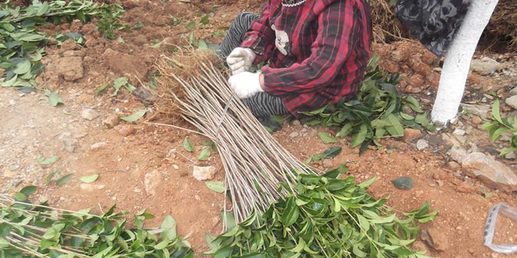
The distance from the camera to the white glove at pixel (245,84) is 158 cm.
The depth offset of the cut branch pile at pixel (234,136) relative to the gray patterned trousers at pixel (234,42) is -34 cm.
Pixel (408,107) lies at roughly 170 cm from the camera.
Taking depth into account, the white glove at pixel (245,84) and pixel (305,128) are 25 cm apart.
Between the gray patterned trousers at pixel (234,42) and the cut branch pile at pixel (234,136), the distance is 48 cm.
